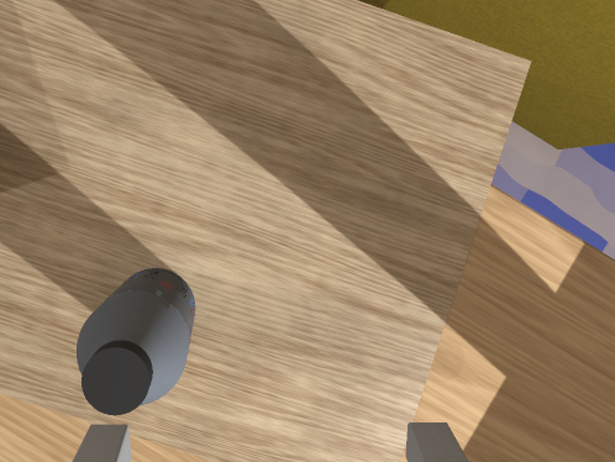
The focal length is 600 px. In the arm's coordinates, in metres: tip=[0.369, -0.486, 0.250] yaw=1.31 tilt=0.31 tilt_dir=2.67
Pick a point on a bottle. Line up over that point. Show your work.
Bottle: at (136, 342)
Spot straight below the gripper: (235, 276)
Error right in the image ≈ -0.050 m
Error up in the image ≈ -0.009 m
Image right, in the arm's axes = (cos(yaw), sin(yaw)) = (cos(1.31), sin(1.31)) = (0.258, 0.966)
Image up, in the arm's axes = (-sin(yaw), cos(yaw)) = (-0.966, 0.258)
Move = error right * image right + error up * image up = -0.050 * (0.258, 0.966) + (-0.009) * (-0.966, 0.258) = (-0.004, -0.051) m
Goal = tip + move = (0.369, -0.486) + (-0.004, -0.051) = (0.365, -0.537) m
Distance to move = sqrt((-0.004)^2 + (-0.051)^2) = 0.051 m
Lined up before moving (within 0.02 m)? 0.051 >= 0.02, so no
